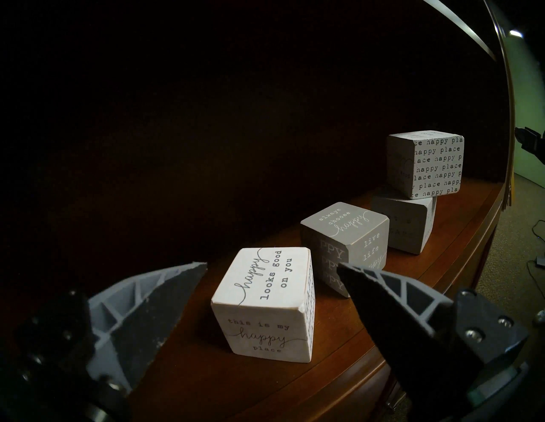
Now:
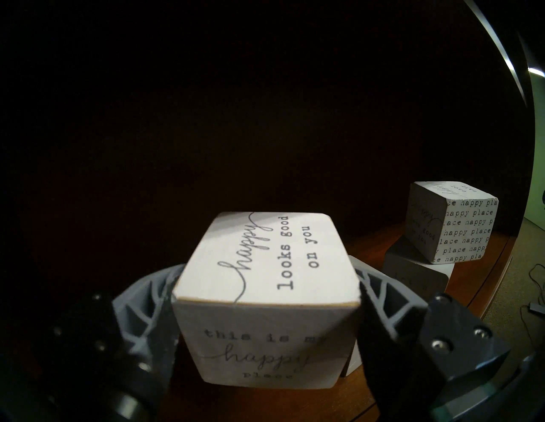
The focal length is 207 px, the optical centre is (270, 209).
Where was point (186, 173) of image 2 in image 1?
[193, 153]
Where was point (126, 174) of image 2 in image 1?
[143, 159]
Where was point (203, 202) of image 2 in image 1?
[211, 178]
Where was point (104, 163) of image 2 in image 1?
[122, 152]
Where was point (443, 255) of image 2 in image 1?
[419, 190]
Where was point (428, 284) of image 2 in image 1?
[411, 218]
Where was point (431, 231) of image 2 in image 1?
[406, 171]
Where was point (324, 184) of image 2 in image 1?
[315, 152]
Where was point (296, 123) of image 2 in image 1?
[282, 100]
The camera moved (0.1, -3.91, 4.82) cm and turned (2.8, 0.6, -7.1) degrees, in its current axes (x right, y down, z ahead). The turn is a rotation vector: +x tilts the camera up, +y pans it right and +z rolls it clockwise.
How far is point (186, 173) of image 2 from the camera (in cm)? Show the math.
Same point in image 1: (193, 153)
Lens distortion: small
With the camera's turn undone = (193, 153) rotated by (-2.8, -0.6, 7.1) degrees = (198, 154)
Disparity in y = 154 - 173 = -19 px
Pixels from centre = 154 - 209 = -55 px
Depth = (focal length · move down - pixels from centre · move ahead) / disparity = (207 · (-3.91) - (-55) · 4.82) / (-19) = (-809.37 - (-265.1)) / (-19) = -544.27 / (-19) = 28.6 cm
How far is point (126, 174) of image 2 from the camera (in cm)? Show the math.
Same point in image 1: (143, 159)
Lens distortion: too large to triangulate
Depth by eye ≈ 25.5 cm
